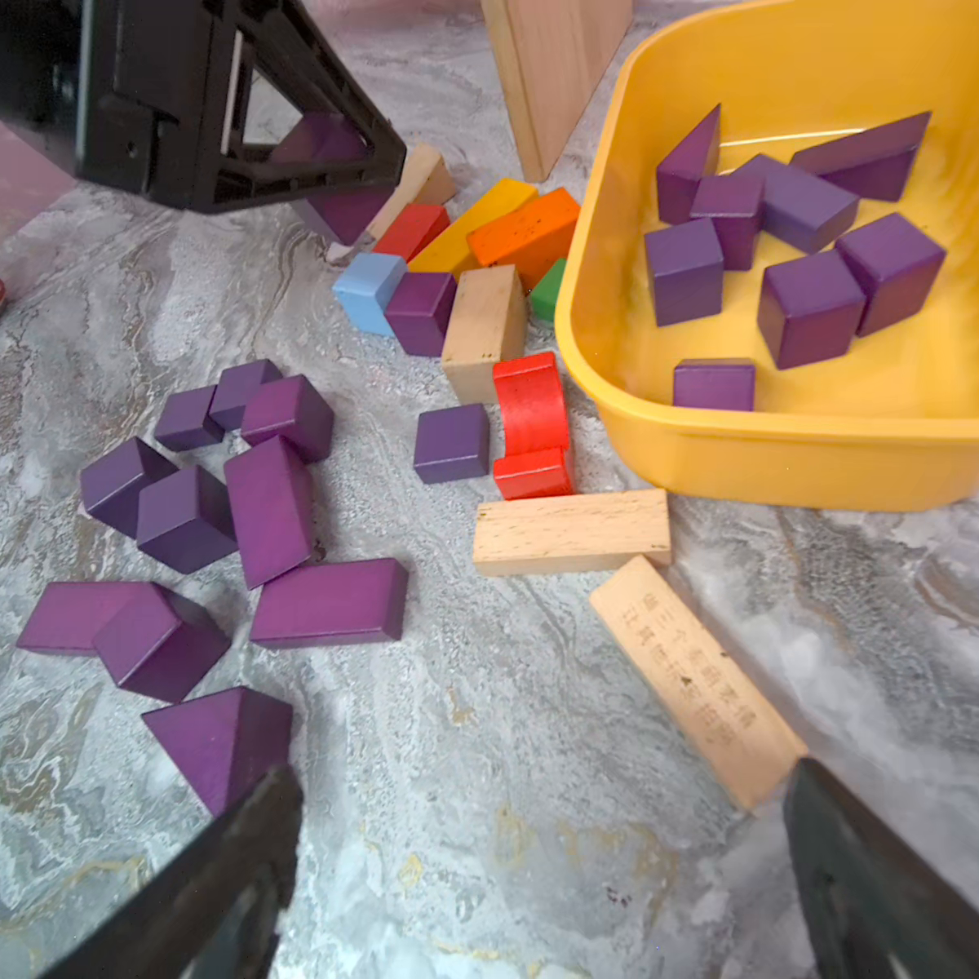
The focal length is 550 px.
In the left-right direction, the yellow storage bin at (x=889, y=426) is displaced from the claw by 9.2 centimeters to the right.
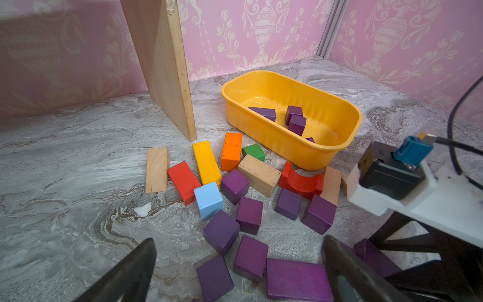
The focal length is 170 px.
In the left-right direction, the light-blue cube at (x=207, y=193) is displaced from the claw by 4.2 centimeters to the left.
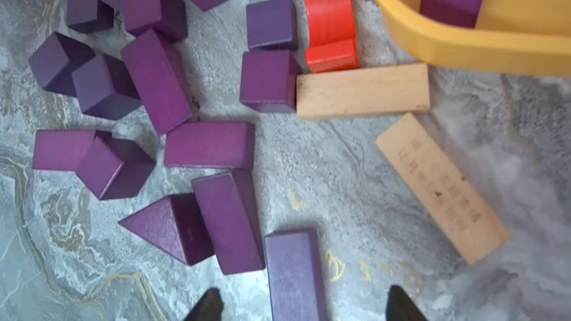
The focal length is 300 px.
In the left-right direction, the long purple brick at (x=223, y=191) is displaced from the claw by 4.6 centimeters to the left.
